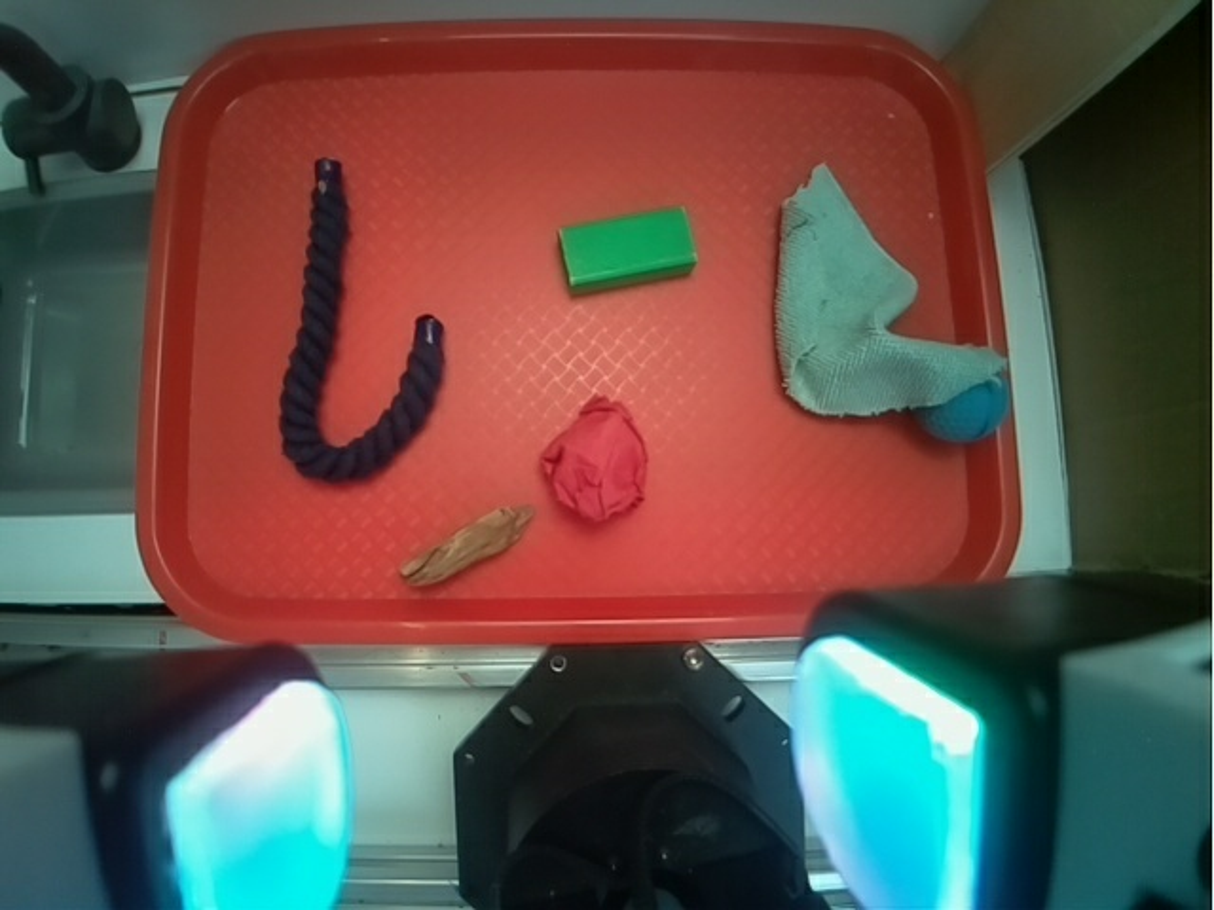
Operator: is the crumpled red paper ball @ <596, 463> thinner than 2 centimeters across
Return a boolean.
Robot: false
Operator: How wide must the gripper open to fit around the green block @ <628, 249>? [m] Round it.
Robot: The green block @ <628, 249> is roughly 0.03 meters across.
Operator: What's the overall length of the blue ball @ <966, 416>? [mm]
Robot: Measured end to end, the blue ball @ <966, 416> is approximately 37 millimeters.
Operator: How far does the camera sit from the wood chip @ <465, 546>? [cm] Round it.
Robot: The camera sees the wood chip @ <465, 546> at a depth of 27 centimeters.
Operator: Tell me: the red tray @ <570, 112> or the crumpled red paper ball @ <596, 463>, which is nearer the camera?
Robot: Out of the red tray @ <570, 112> and the crumpled red paper ball @ <596, 463>, closest to the camera is the crumpled red paper ball.
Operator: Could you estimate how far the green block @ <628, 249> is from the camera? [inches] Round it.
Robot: Relative to the camera, the green block @ <628, 249> sits at a depth of 11 inches.
